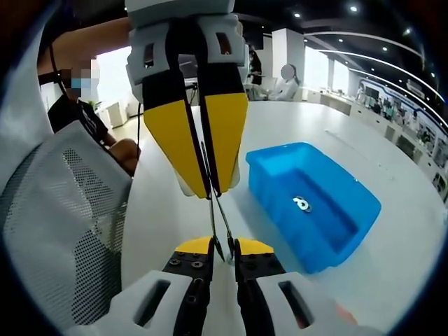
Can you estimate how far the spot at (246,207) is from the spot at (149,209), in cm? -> 13.4 cm
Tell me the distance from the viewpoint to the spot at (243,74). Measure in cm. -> 7.1 cm
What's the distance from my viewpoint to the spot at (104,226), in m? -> 0.149 m
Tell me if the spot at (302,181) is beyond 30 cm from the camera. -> No
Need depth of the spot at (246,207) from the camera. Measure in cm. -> 18.7 cm
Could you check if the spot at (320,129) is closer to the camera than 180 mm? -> No
